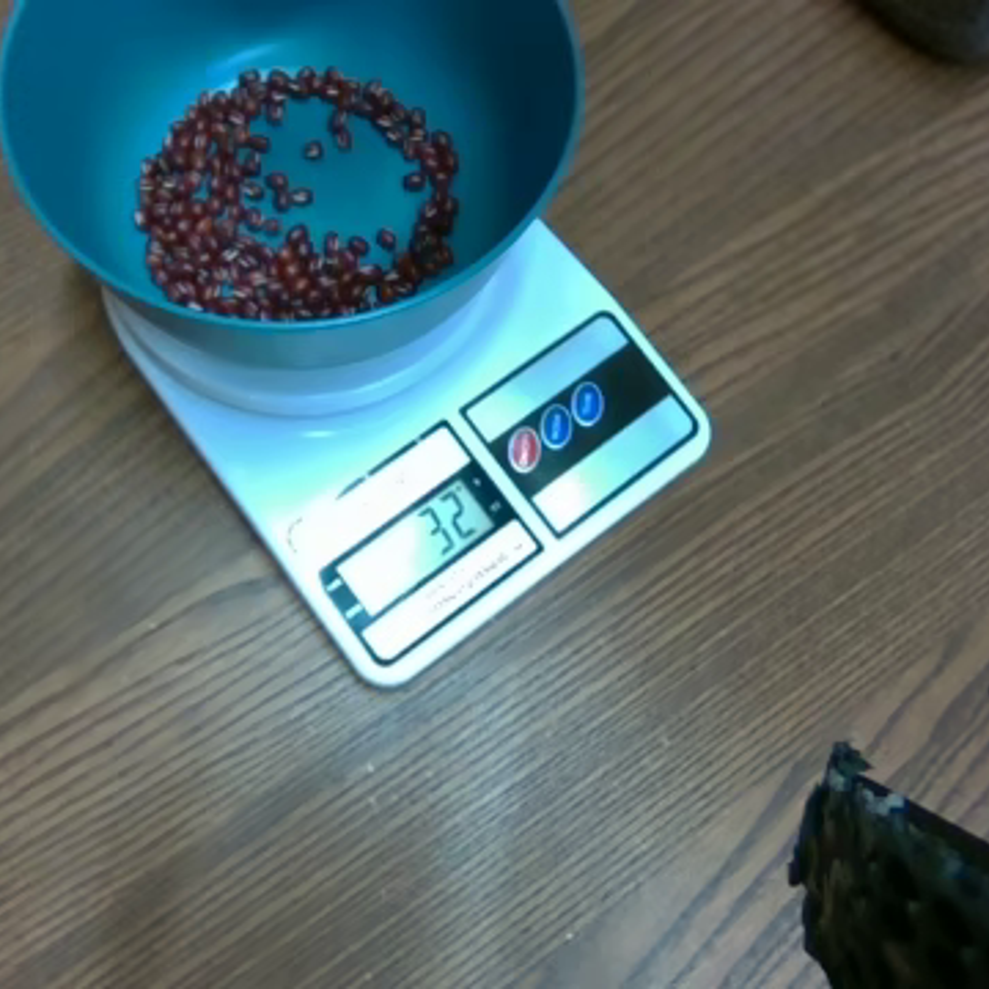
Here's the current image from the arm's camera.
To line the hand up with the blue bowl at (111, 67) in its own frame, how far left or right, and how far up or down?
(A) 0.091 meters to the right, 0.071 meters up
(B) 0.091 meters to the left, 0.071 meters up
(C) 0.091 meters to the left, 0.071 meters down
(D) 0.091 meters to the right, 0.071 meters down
(B)
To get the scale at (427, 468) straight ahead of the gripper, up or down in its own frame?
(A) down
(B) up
(A)
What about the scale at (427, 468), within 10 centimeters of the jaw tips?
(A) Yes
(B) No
(B)
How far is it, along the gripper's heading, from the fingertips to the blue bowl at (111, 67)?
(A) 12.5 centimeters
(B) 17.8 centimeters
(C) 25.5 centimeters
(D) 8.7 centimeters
(C)
